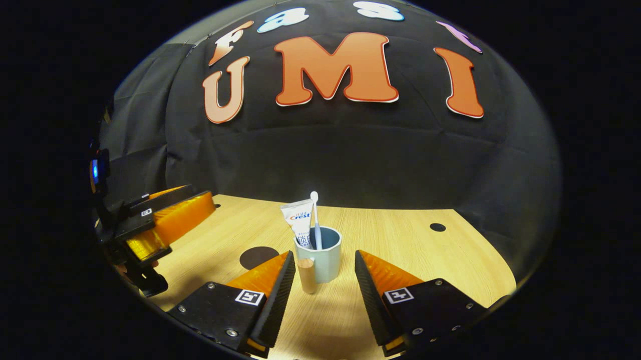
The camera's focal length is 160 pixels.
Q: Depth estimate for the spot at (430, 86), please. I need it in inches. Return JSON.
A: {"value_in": 10.5}
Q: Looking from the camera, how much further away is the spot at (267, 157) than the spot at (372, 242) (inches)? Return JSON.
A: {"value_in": 6.7}
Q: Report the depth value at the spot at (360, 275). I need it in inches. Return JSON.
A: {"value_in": 4.4}
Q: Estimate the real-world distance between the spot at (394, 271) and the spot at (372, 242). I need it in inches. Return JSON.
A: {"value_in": 10.0}
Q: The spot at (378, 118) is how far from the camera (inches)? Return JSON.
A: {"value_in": 14.2}
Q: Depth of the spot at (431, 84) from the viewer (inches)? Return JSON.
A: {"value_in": 10.3}
